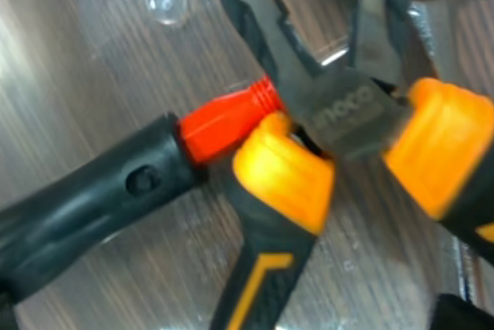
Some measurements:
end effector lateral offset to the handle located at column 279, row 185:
Right: 1 centimeter
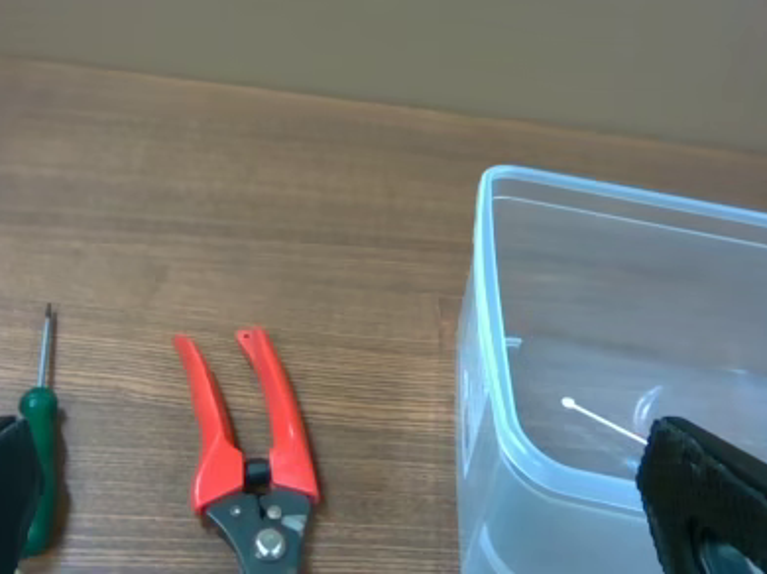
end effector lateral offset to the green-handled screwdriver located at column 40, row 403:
Left: 13 centimeters
